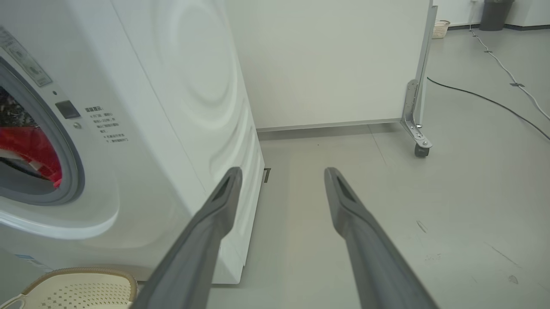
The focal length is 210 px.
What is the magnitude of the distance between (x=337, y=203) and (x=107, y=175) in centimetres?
35.2

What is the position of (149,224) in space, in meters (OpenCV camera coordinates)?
(-0.208, 0.094, 0.358)

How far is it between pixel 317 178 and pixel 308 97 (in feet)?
1.098

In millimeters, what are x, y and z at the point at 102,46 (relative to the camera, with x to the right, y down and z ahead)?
(-161, -117, 196)

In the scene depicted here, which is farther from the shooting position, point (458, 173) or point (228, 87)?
point (458, 173)

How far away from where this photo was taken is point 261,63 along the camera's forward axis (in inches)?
31.24

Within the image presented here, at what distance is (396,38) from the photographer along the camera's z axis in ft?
2.300

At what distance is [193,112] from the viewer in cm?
34.8

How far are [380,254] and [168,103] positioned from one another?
1.007ft

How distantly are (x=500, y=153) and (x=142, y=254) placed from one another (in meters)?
1.180

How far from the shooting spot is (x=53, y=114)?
25.6 cm

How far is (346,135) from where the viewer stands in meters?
0.984

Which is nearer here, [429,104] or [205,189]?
[205,189]

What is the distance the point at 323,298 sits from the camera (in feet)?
1.566

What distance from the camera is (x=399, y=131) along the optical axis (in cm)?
94.4

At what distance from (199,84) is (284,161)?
1.877ft

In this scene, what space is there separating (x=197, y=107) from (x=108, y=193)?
0.667 feet

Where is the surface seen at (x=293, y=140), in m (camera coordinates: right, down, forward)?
(0.103, -0.141, 1.019)

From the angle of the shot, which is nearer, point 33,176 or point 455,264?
point 33,176

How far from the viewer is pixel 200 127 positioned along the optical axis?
36.8 cm

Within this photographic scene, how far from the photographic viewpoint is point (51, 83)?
229 mm

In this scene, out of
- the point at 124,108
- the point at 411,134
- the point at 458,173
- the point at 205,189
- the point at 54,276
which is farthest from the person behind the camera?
the point at 411,134

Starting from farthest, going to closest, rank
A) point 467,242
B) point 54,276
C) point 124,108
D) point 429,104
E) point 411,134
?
point 429,104 > point 411,134 > point 467,242 > point 54,276 > point 124,108
